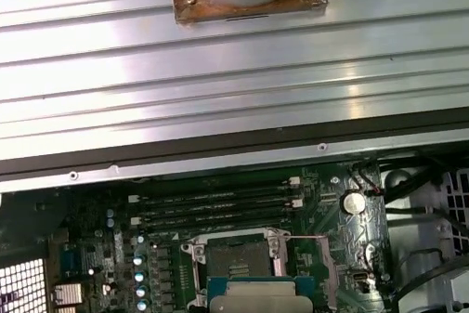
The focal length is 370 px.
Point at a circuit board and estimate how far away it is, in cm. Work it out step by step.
Position in the image: (131, 261)
Opposite edges: (60, 265), (388, 259)
Apparent span = √((388 - 60)² + (265 - 259)²) = 328 px
Actual span ≈ 30.3 cm
Distance = focal length × actual span / apparent span = 370 × 30.3 / 328 = 34.2 cm
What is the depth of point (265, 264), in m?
0.340
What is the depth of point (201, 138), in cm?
20.0
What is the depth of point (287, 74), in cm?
38.0
